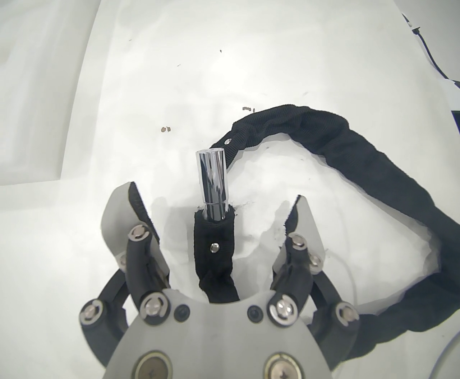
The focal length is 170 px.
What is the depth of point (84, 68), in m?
0.188
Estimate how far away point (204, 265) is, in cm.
11.7
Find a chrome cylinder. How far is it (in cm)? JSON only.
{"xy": [211, 159], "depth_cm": 10.6}
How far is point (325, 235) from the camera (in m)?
0.134
